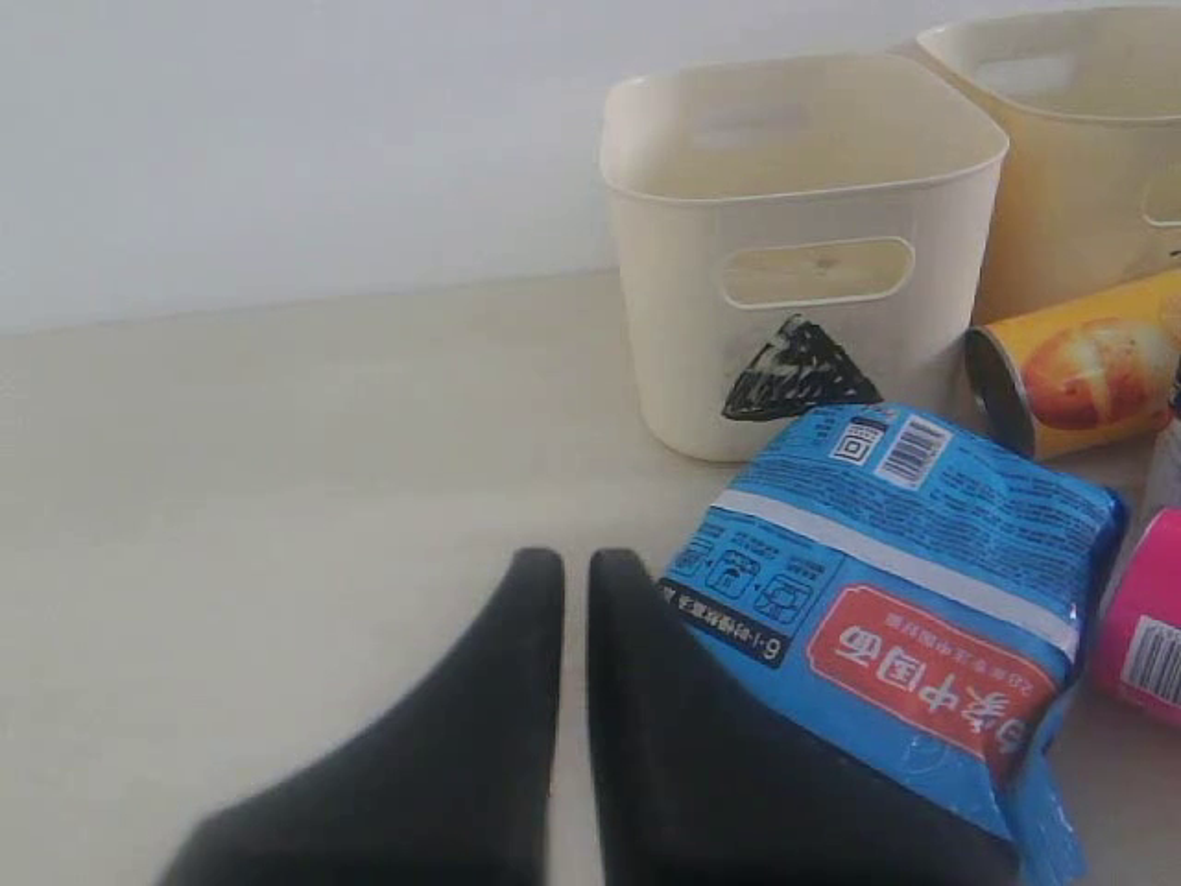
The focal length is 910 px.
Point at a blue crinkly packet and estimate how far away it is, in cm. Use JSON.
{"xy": [895, 576], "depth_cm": 28.6}
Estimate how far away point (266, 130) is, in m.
0.63
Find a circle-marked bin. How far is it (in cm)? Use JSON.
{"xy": [801, 202], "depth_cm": 35.5}
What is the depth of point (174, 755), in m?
0.34
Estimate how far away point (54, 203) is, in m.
0.66
